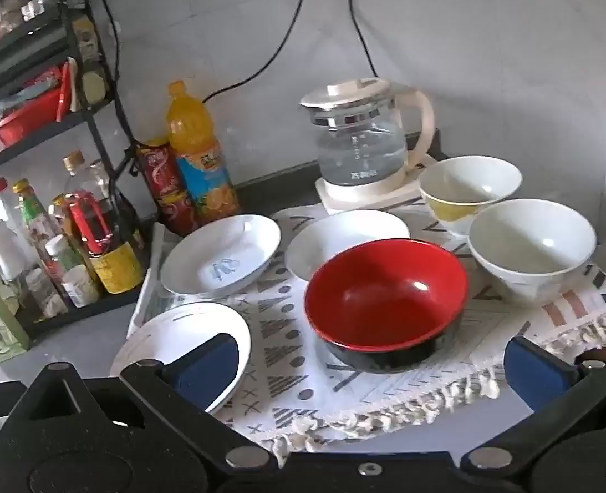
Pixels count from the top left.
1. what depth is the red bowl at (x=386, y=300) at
About 46.0 cm
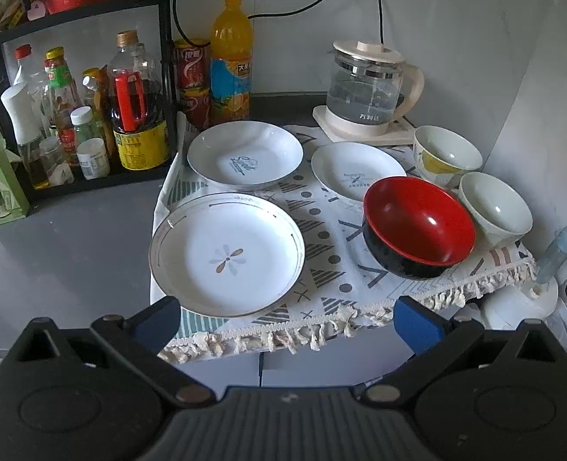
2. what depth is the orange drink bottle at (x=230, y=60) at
About 54.3 cm
